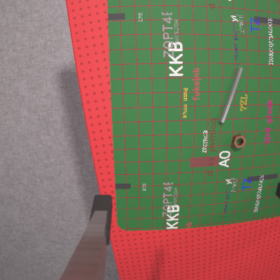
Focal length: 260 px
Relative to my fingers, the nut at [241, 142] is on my right.
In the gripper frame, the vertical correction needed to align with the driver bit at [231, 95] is 0.5 inches up.
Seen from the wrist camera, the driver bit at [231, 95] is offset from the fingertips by 3.9 inches to the right.
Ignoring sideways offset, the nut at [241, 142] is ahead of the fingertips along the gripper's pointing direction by 8.1 inches.
